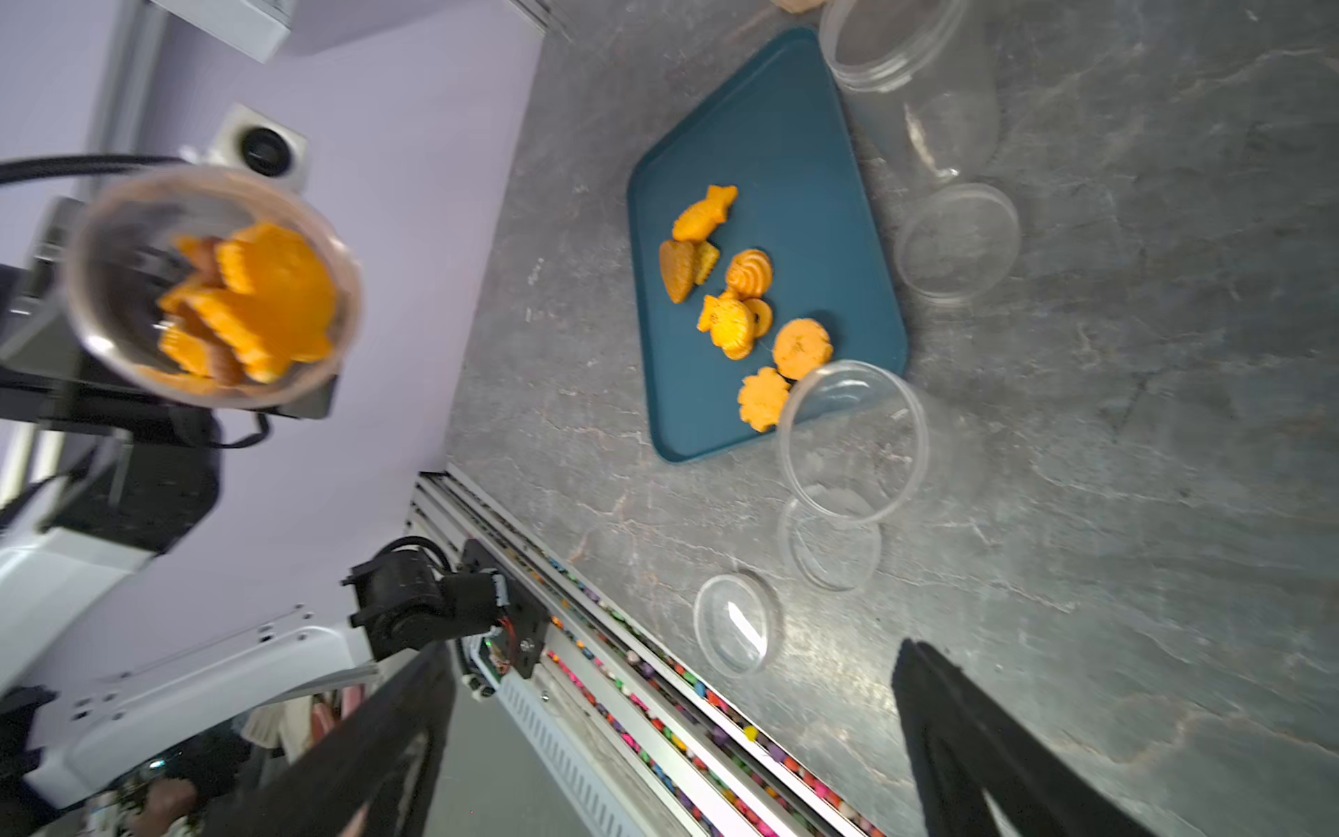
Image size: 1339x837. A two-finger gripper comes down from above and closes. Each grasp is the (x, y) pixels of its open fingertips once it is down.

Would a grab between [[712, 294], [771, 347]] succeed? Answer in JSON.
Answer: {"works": true}

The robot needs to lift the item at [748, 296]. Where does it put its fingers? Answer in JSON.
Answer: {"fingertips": [[713, 286], [774, 354]]}

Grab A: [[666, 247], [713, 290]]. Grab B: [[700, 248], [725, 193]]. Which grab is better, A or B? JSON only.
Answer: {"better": "A", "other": "too_narrow"}

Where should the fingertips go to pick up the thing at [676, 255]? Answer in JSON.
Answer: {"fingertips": [[659, 283], [723, 277]]}

